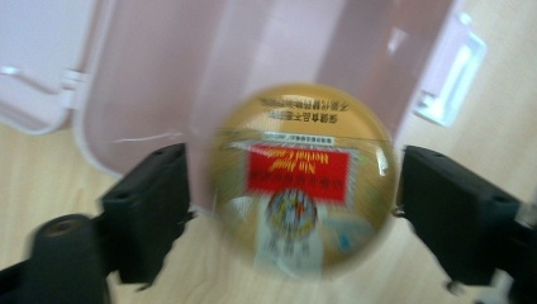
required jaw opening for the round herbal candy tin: 6 centimetres.
